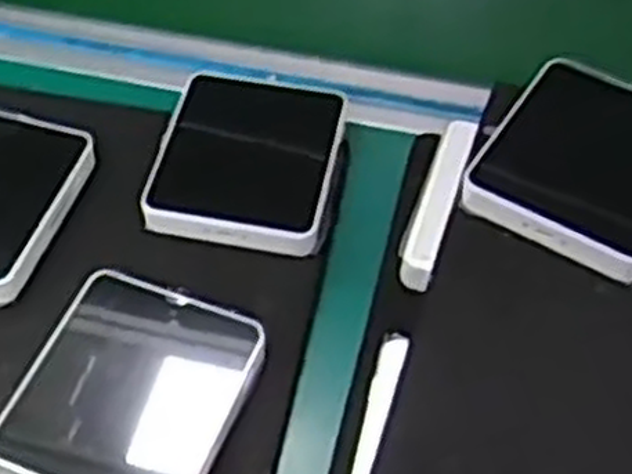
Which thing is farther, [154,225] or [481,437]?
[154,225]

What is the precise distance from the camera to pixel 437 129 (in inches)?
21.38

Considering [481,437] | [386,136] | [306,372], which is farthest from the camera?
[386,136]

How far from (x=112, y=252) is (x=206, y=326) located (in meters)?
0.071

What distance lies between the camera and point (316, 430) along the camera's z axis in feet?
1.482

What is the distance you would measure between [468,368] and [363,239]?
3.89 inches

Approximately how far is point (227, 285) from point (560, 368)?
5.90 inches

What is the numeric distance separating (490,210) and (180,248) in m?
0.144

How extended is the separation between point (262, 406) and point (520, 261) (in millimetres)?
128

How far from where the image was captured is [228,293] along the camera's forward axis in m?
0.484

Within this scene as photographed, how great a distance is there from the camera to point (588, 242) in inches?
17.84

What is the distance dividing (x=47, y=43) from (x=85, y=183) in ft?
0.412

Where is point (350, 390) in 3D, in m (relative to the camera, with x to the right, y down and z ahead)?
(0.014, 0.065, 0.456)

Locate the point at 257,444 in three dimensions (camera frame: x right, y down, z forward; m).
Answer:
(-0.024, 0.085, 0.444)

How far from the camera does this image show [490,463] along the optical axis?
40.4cm

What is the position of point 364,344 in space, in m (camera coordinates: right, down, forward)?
(0.021, 0.046, 0.466)

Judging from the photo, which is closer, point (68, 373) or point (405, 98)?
point (68, 373)

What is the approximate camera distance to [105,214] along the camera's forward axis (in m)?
0.507

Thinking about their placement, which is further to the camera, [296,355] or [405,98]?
[405,98]

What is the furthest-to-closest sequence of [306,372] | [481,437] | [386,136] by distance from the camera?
1. [386,136]
2. [306,372]
3. [481,437]

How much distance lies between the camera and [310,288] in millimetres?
494

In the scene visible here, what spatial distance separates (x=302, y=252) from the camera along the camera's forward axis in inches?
19.42

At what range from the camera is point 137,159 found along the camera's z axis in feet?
1.716
